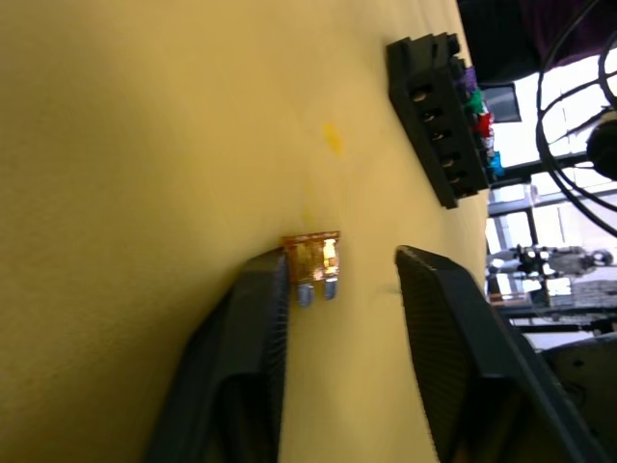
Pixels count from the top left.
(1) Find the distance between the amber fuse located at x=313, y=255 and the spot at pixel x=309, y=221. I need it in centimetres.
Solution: About 1.4 centimetres
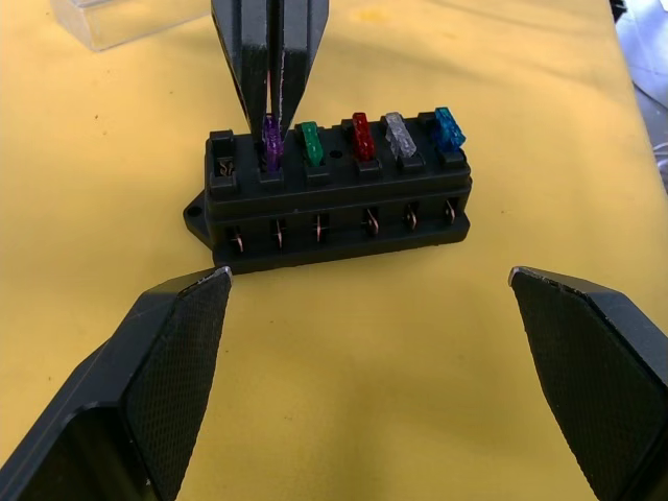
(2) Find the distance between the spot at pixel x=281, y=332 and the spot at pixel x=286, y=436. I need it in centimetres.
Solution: About 3.3 centimetres
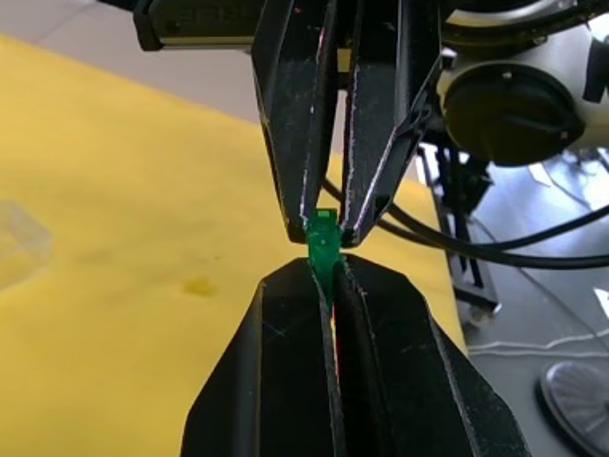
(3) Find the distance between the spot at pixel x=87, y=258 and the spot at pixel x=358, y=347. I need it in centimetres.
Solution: About 28.5 centimetres
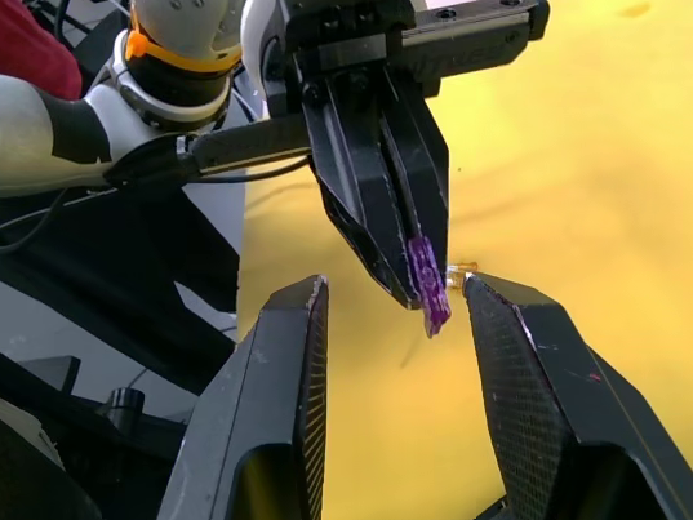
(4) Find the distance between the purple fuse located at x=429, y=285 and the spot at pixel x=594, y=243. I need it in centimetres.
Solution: About 21.2 centimetres
